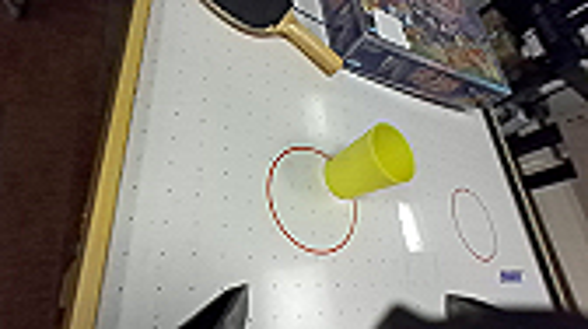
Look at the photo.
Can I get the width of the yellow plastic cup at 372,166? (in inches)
Roughly 2.0 in.

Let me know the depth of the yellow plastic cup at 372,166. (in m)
Roughly 0.315 m.

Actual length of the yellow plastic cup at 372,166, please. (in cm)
Roughly 9.6 cm.

